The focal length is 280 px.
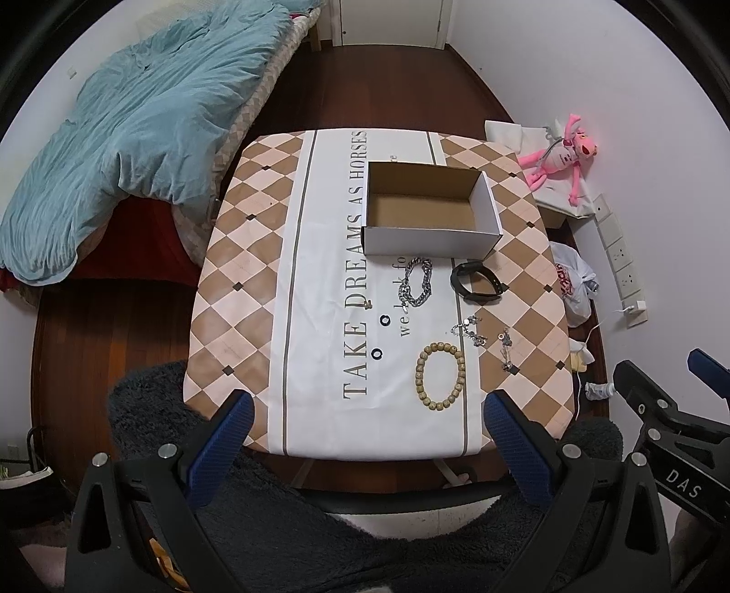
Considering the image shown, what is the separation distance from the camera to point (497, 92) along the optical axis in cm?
110.1

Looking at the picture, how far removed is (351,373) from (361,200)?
10.34 inches

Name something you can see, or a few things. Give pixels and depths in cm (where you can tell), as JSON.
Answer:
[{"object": "open empty cardboard box", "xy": [429, 208], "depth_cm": 41.1}, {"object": "blue duvet", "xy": [128, 128]}, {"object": "small silver chain", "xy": [465, 330]}, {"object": "wooden bead bracelet", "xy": [440, 377]}, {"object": "silver chain bracelet", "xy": [416, 283]}, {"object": "black wristband", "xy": [477, 282], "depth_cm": 37.4}]

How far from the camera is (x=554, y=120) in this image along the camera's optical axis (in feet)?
2.451

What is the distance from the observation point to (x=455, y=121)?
1.143 metres

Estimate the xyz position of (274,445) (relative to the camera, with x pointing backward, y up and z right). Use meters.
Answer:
(-0.305, -0.168, -0.115)

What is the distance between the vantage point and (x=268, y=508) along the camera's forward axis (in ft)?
0.792

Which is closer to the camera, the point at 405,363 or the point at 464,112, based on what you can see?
the point at 405,363

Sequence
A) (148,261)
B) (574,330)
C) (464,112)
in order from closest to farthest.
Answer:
(148,261)
(574,330)
(464,112)

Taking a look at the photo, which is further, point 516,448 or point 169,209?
point 169,209

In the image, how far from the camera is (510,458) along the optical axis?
80 mm

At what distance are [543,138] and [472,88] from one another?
913mm

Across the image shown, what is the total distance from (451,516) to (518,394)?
191mm

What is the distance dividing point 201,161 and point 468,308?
1.660 feet

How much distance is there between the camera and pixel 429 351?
1.114 ft

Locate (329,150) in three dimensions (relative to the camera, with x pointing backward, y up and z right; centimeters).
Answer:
(-45.5, 29.4, -6.9)

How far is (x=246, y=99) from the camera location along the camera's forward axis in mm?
520

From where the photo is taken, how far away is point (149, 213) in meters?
0.417
